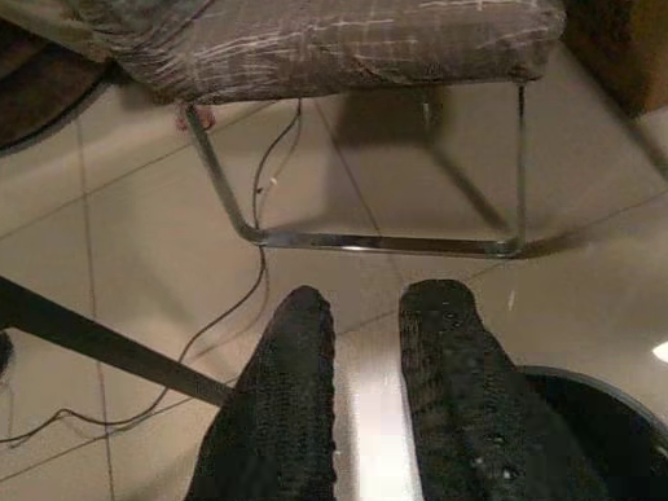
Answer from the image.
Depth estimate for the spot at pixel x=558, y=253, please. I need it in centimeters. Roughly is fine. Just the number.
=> 79
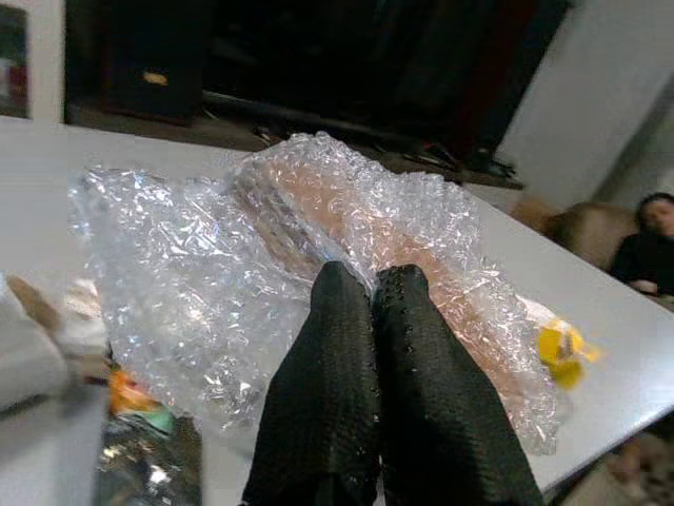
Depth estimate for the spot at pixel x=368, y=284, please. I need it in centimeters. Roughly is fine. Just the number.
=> 10
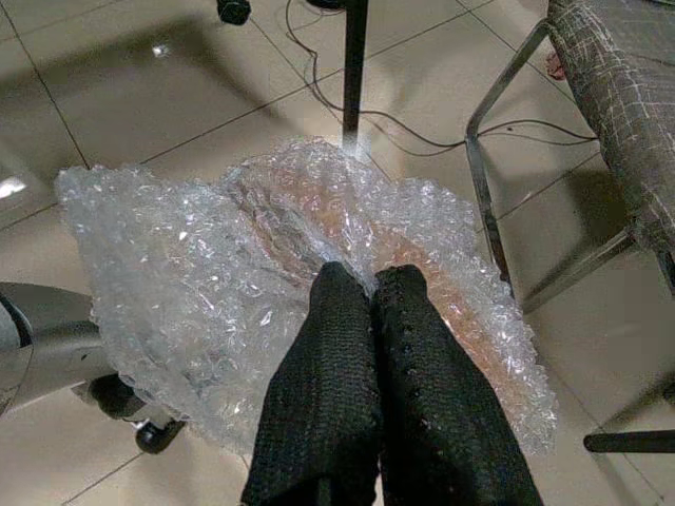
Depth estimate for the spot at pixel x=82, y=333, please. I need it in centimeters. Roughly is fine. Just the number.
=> 34
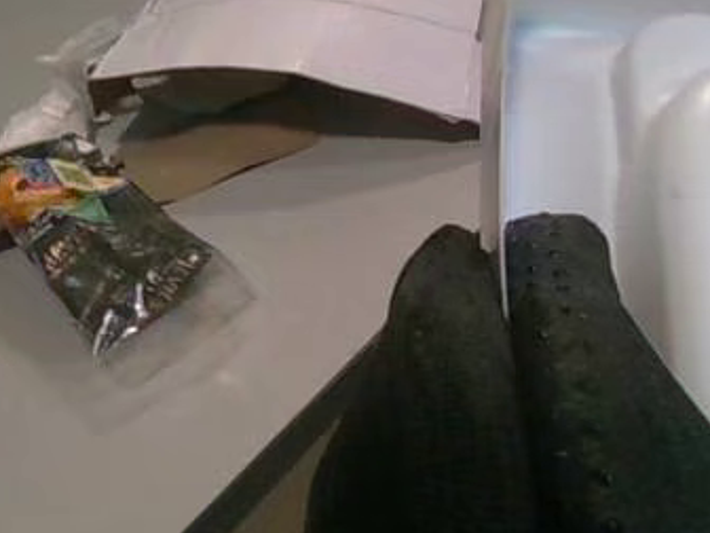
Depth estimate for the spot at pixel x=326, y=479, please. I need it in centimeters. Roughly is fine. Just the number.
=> 7
